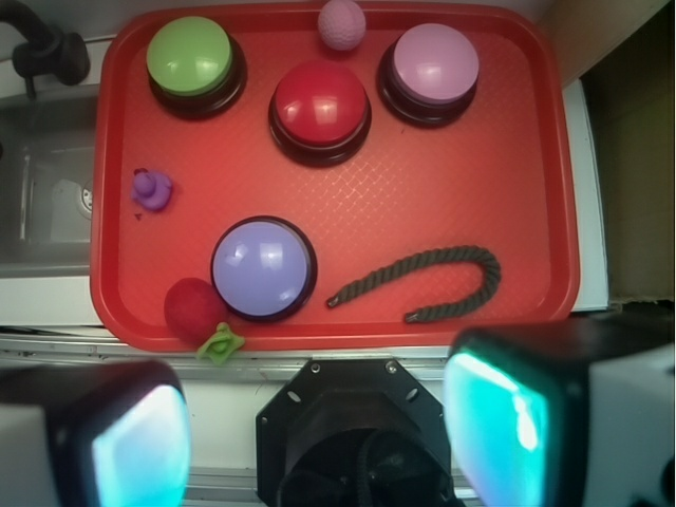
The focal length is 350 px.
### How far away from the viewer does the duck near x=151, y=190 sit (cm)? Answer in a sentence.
The depth is 27.5cm.

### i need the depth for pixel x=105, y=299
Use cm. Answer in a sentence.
The depth is 27.2cm.

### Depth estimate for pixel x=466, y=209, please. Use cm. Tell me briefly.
Close to 29.7cm.

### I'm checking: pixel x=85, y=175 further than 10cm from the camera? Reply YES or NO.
YES

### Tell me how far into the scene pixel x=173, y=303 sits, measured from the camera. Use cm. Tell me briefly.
Roughly 25.0cm.

